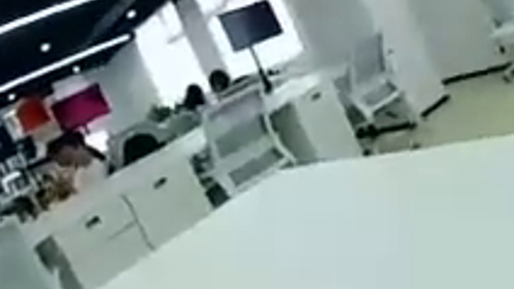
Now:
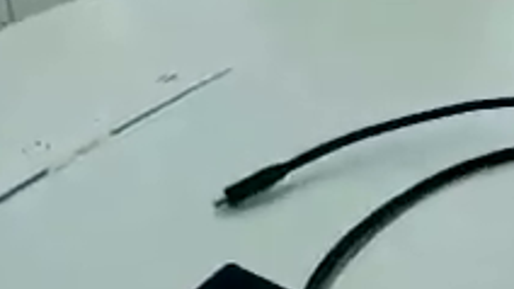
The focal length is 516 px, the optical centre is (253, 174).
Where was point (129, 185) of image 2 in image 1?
out of view
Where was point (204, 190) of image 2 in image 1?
out of view
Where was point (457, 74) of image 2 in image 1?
out of view
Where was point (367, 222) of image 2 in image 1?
out of view
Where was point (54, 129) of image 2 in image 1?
out of view
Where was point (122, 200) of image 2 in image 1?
out of view
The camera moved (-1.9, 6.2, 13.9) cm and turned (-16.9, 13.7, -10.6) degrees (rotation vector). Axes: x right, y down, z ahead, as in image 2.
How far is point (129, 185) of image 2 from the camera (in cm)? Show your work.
Match in image 1: out of view, so can't triangulate
Depth by eye ≈ 27.4 cm
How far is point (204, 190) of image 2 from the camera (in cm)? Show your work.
Match in image 1: out of view, so can't triangulate
Depth by eye ≈ 25.9 cm
